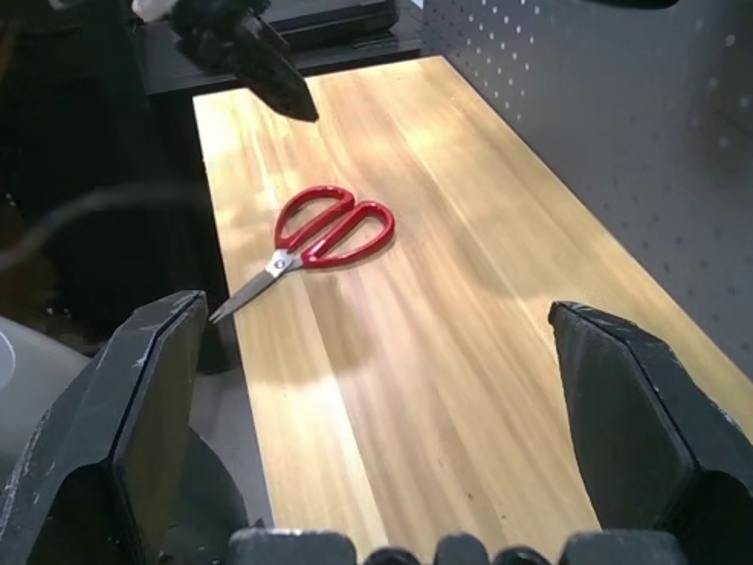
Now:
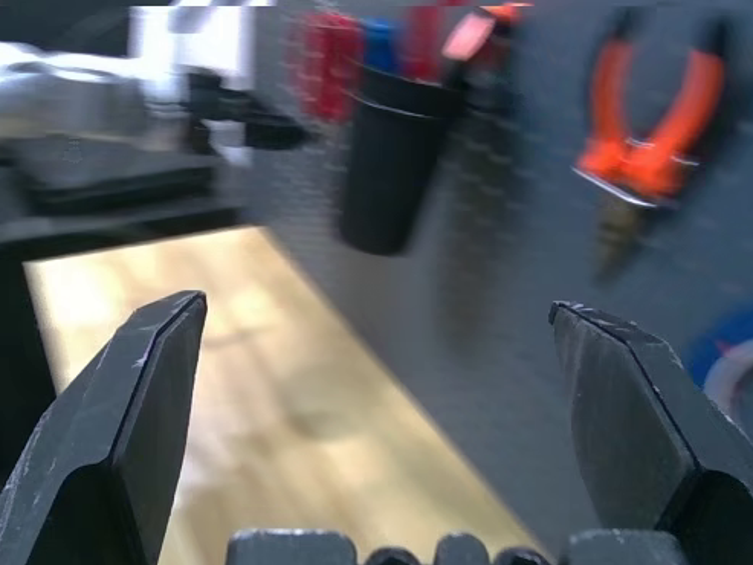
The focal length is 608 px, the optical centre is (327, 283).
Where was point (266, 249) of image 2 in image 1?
[443, 82]
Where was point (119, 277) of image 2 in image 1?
hidden
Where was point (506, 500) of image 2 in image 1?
out of view
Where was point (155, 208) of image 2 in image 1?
[319, 54]
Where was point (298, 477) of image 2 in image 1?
[474, 336]
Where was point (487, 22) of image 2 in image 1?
out of view
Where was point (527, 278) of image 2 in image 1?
out of view
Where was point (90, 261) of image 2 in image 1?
[244, 97]
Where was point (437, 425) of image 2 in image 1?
[666, 287]
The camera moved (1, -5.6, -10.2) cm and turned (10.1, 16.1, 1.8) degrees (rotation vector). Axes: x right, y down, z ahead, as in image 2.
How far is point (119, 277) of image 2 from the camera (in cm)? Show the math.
Match in image 1: hidden, so can't triangulate
Estimated depth ≈ 70.4 cm
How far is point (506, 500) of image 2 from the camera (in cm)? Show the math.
Match in image 1: out of view, so can't triangulate
Estimated depth ≈ 48.1 cm
